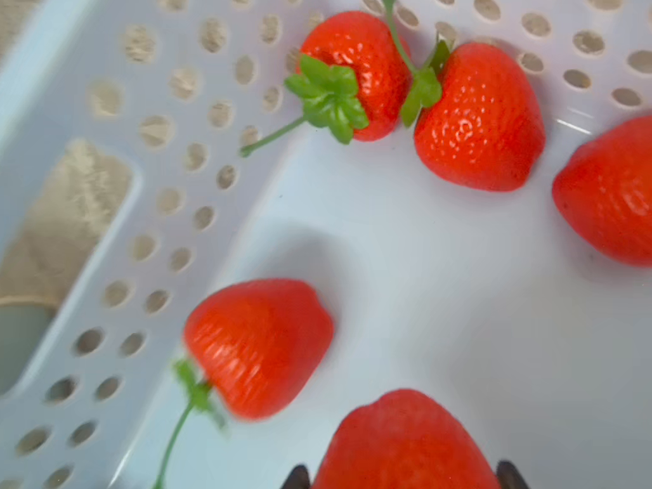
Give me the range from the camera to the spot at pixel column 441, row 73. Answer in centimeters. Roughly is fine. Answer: 12
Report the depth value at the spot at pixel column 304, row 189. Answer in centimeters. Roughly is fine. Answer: 16
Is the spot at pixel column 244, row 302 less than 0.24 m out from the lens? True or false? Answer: true
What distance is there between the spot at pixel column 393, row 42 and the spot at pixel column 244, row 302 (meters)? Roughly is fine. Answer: 0.09
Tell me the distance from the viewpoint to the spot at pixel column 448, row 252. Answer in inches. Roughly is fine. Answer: 5
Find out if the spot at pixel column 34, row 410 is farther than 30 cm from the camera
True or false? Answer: false
